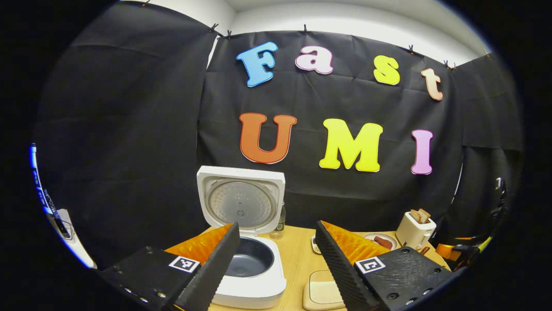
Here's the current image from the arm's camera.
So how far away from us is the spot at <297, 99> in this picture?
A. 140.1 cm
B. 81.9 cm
B. 81.9 cm
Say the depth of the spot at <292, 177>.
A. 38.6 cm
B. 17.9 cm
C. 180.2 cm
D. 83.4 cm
D. 83.4 cm
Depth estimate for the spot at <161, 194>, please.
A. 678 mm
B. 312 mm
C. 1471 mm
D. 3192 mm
A. 678 mm
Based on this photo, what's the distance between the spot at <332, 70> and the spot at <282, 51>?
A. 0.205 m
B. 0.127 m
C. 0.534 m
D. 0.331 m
D. 0.331 m
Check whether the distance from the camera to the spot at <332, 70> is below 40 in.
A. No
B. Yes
B. Yes
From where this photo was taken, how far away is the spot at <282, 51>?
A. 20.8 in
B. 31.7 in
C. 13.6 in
B. 31.7 in
